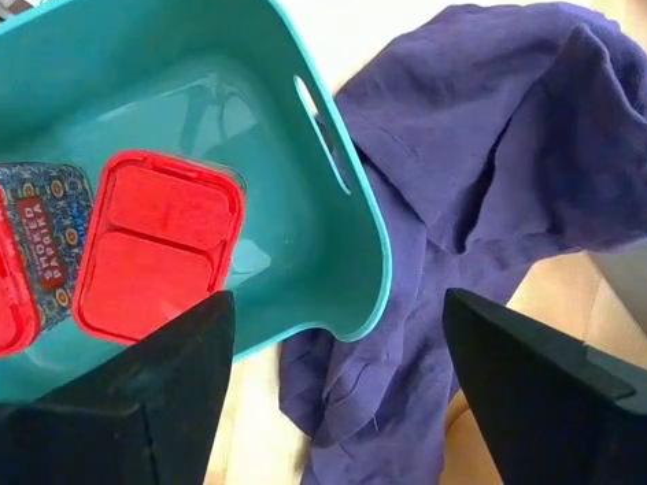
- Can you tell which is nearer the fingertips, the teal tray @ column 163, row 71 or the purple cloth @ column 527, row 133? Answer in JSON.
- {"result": "purple cloth"}
